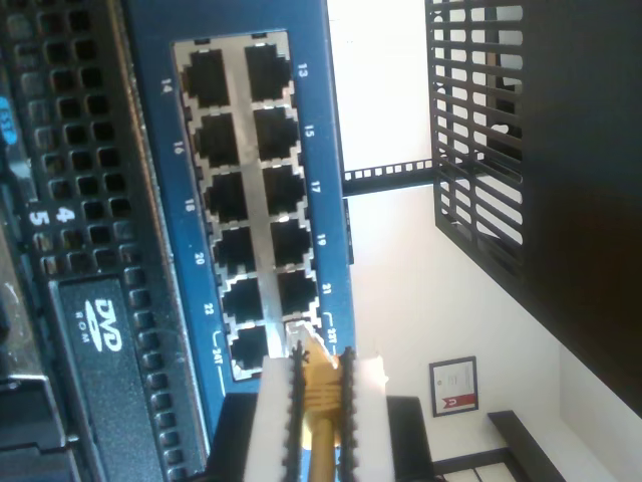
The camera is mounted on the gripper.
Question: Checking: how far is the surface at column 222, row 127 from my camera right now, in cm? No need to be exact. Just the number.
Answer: 15

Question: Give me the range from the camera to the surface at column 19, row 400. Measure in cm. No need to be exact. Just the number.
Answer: 15

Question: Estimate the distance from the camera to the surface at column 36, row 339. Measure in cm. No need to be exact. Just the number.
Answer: 14

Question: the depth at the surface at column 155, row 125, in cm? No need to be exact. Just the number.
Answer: 14

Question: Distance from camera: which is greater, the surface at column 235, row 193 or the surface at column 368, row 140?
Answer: surface at column 368, row 140

